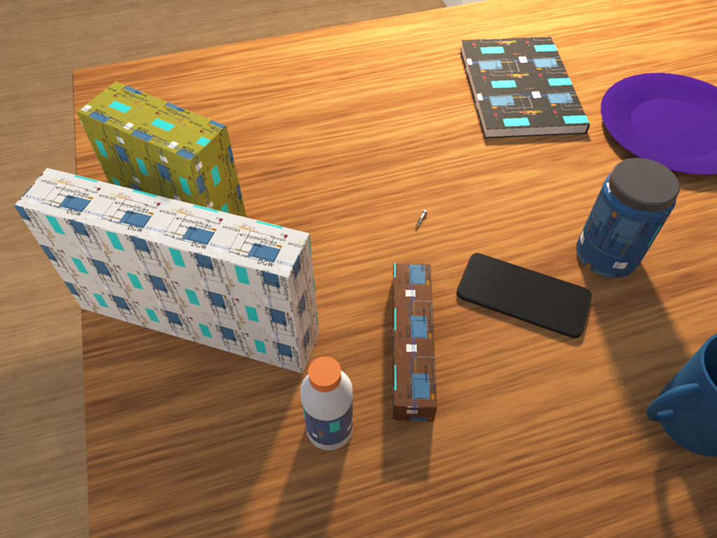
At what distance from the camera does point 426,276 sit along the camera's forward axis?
2.441ft

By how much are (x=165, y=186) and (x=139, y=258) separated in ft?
0.355

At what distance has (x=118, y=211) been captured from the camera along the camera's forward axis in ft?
1.979

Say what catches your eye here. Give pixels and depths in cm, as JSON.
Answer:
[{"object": "plate", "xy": [665, 120], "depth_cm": 96.6}, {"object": "mug", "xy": [694, 407], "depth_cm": 61.0}]

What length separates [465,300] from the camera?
30.05 inches

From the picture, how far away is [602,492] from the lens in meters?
0.627

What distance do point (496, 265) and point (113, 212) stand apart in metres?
0.460

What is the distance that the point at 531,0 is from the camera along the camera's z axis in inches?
46.46

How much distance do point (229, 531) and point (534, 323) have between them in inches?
16.28

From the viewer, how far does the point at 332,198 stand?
0.870 metres

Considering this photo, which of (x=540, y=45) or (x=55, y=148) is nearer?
(x=540, y=45)

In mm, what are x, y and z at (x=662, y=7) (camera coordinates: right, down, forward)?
(575, -496, 1166)

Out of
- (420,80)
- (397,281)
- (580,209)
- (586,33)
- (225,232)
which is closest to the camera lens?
(225,232)

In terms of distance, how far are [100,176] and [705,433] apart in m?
0.832

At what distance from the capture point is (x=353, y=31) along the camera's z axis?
3.667 ft

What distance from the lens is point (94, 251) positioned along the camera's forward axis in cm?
63.2

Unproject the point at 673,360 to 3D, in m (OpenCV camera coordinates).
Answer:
(0.367, 0.107, 0.717)

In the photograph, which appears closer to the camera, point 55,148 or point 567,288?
point 567,288
